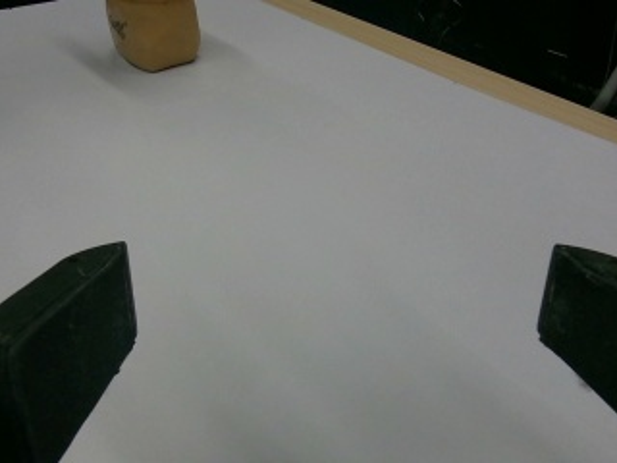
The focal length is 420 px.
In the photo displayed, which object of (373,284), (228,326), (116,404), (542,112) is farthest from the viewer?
(542,112)

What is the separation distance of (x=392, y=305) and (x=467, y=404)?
53 millimetres

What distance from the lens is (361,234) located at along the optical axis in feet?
0.78

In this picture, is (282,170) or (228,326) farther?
(282,170)

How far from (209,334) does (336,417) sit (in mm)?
65

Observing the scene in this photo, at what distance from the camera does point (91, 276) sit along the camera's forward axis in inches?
2.85

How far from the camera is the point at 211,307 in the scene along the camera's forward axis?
196 mm

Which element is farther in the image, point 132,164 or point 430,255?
point 132,164

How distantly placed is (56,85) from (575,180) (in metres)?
0.40

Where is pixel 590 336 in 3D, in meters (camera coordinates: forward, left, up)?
(0.081, -0.054, -0.020)

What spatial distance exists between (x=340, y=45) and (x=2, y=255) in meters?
0.35

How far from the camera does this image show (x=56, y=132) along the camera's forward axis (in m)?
0.29

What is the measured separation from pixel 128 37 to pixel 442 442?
36.3 centimetres

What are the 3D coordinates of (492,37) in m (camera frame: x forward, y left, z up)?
(1.698, -0.742, 0.783)

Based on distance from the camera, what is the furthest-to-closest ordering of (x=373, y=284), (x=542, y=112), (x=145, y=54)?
(x=542, y=112) > (x=145, y=54) > (x=373, y=284)

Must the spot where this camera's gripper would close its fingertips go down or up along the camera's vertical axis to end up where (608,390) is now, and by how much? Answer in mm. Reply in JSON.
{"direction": "down", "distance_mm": 23}

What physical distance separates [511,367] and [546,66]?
1.78 metres

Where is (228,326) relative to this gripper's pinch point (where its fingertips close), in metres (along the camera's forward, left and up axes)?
(0.077, 0.043, -0.037)

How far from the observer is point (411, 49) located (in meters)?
0.47

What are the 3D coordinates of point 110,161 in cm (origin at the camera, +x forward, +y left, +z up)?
(27.0, 12.9, 4.6)

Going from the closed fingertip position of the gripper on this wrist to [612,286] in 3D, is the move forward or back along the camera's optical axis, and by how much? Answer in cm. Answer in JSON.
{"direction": "back", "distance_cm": 3.7}

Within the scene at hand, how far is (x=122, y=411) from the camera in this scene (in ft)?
0.53

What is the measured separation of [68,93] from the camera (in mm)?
328

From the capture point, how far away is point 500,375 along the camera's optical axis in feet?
0.60

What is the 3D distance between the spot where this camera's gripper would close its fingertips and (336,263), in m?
0.11

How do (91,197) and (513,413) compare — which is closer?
(513,413)

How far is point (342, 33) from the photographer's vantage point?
1.602 ft
